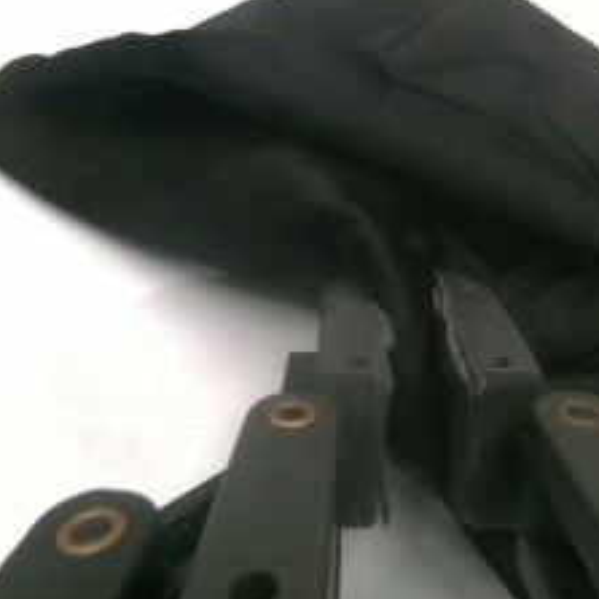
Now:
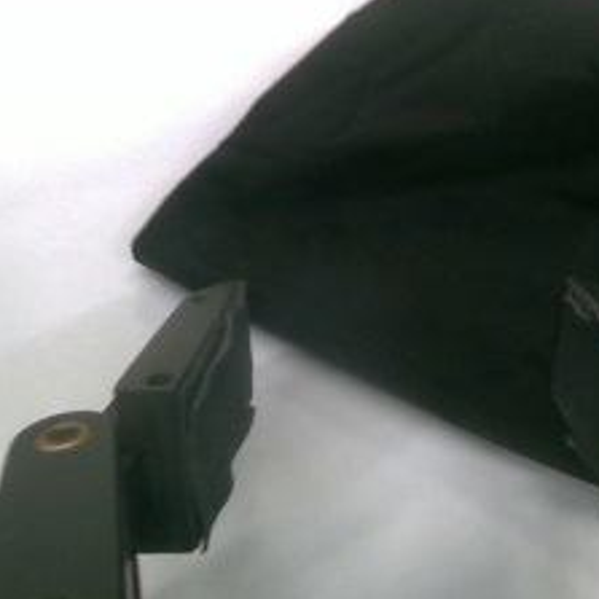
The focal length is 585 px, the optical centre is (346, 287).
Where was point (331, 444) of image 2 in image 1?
hidden
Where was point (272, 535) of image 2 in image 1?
hidden
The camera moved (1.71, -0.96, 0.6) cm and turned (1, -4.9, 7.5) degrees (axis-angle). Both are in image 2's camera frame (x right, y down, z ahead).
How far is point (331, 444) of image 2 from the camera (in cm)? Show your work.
Match in image 1: hidden, so can't triangulate
Estimated depth ~ 11.9 cm
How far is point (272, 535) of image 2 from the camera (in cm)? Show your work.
Match in image 1: hidden, so can't triangulate
Estimated depth ~ 11.0 cm
